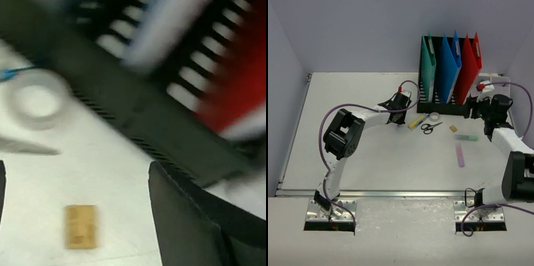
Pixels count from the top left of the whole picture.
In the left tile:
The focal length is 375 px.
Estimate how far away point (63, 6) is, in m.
0.28
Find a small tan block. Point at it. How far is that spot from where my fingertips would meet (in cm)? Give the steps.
Where the fingertips would meet: pixel (75, 171), depth ≈ 14.9 cm
Small tan block: pixel (81, 225), depth ≈ 29.0 cm
Ahead = object depth − fingertip depth = 29.0 − 14.9 = 14.1 cm
Right of the fingertips ≈ 0.2 cm
Down from the fingertips ≈ 6.4 cm
Straight-line distance = √(ahead² + right² + down²) = √(14.1² + 0.2² + 6.4²) = 15.5 cm
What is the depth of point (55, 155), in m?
0.32
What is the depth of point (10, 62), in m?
0.33
